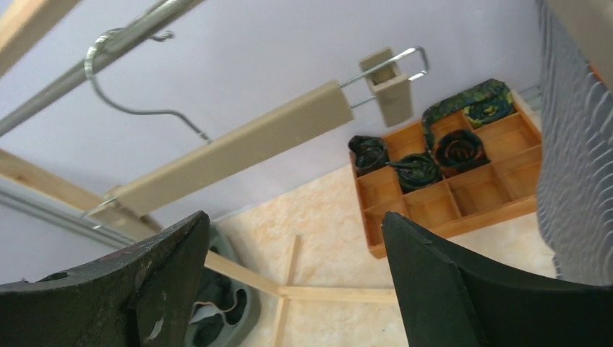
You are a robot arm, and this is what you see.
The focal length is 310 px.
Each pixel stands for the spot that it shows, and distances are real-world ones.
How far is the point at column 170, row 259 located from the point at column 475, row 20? 642 millimetres
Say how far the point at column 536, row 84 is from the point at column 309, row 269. 625 millimetres
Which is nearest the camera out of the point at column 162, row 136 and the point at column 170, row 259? the point at column 170, row 259
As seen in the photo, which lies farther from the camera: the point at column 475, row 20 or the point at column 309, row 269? the point at column 309, row 269
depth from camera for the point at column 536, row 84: 652 millimetres
